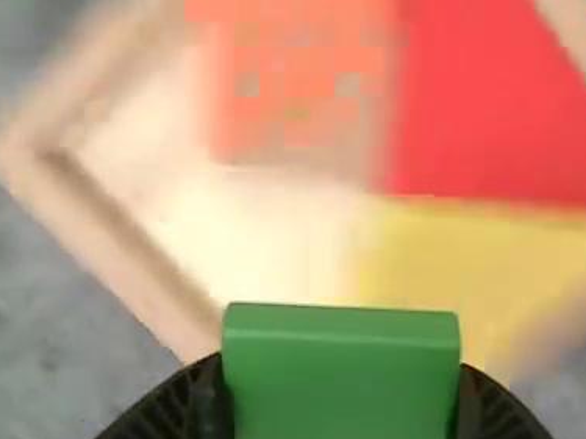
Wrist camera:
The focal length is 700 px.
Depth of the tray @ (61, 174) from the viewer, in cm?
Approximately 16.2 centimetres
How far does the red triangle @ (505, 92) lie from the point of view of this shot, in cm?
Approximately 15.0 centimetres
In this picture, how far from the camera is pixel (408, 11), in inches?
Approximately 5.8 inches
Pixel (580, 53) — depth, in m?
Approximately 0.149 metres
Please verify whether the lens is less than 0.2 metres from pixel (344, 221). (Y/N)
Y
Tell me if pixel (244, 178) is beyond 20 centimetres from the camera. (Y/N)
N
